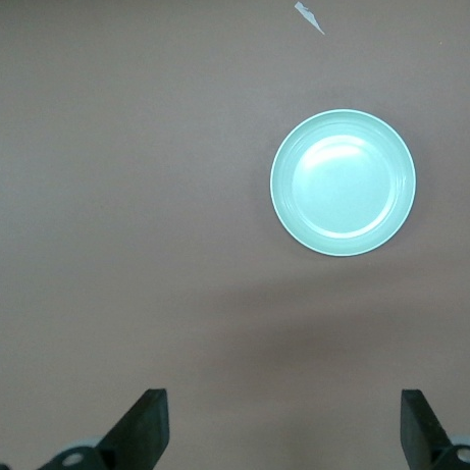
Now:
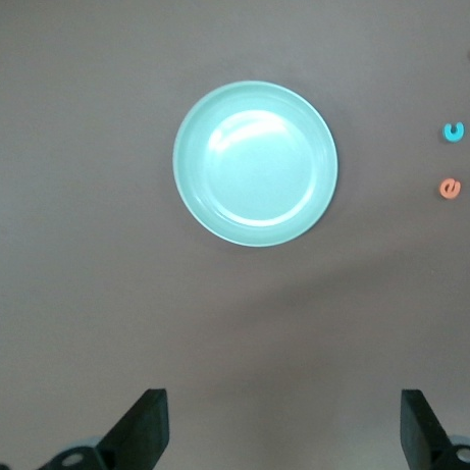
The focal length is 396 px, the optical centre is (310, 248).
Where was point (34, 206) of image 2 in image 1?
[135, 187]
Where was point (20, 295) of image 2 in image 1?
[102, 266]
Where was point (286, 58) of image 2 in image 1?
[383, 96]
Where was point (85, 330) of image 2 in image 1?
[152, 309]
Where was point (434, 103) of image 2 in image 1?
out of view
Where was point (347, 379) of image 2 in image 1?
[385, 395]
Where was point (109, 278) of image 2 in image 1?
[186, 264]
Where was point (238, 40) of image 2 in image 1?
[344, 74]
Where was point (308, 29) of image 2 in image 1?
[406, 75]
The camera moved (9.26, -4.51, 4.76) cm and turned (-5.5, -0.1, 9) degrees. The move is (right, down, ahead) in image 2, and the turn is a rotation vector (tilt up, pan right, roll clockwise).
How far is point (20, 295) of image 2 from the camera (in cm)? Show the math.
Same point in image 1: (102, 266)
Lens distortion: small
With the camera's turn undone = (102, 266) rotated by (5.5, 0.1, -9) degrees = (106, 260)
Shift in x = 106 - 20 = 86 px
Pixels from centre = 106 - 310 = -204 px
Depth = (focal length · move right - pixels from centre · move ahead) / shift = (396 · 9.26 - (-204) · 4.76) / 86 = (3666.96 - (-971.04)) / 86 = 4638 / 86 = 53.9 cm
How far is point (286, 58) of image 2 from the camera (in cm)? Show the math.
Same point in image 1: (383, 96)
Lens distortion: small
With the camera's turn undone = (383, 96) rotated by (5.5, 0.1, -9) degrees = (358, 40)
Shift in x = 358 - 286 = 72 px
Pixels from centre = 358 - 310 = 48 px
Depth = (focal length · move right - pixels from centre · move ahead) / shift = (396 · 9.26 - 48 · 4.76) / 72 = (3666.96 - 228.48) / 72 = 3438.48 / 72 = 47.8 cm
